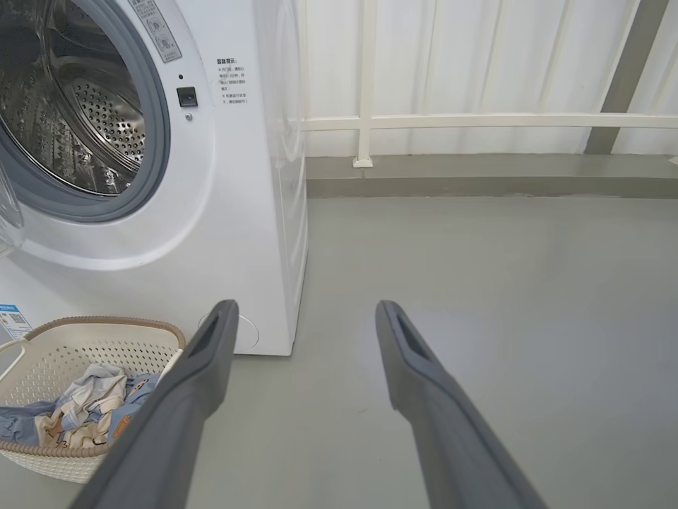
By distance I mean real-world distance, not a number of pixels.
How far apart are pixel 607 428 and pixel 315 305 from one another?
51.3cm

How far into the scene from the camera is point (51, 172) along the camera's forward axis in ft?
1.658

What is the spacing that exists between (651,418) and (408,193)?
85.5 cm

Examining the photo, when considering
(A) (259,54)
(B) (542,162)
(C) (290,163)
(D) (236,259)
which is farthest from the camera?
(B) (542,162)

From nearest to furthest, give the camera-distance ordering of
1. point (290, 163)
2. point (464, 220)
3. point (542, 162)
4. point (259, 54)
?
1. point (259, 54)
2. point (290, 163)
3. point (464, 220)
4. point (542, 162)

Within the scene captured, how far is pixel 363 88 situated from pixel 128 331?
0.972 meters

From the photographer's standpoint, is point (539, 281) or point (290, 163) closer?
point (290, 163)

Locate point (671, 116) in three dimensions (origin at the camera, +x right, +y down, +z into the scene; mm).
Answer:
(1052, -438, 1181)

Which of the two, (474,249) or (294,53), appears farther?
(474,249)

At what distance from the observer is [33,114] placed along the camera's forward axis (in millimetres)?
572

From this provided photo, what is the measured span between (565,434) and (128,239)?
701 mm

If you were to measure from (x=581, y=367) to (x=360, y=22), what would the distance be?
3.457 feet

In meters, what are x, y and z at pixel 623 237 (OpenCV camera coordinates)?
(0.755, -0.046, 1.007)

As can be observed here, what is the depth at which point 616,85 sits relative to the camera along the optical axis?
1.221 metres

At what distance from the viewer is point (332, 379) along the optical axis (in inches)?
23.58

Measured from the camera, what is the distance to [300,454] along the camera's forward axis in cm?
49.0

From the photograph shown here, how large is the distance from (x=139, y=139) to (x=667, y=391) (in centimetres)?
103.7

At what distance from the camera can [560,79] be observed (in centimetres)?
119.4

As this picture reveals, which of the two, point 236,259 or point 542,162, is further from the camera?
point 542,162

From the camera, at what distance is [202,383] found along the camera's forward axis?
7.0 cm

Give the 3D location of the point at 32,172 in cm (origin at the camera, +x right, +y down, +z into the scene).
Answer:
(-47.3, -12.7, 47.2)

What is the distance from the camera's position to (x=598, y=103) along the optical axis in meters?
1.233

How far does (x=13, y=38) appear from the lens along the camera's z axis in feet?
1.608
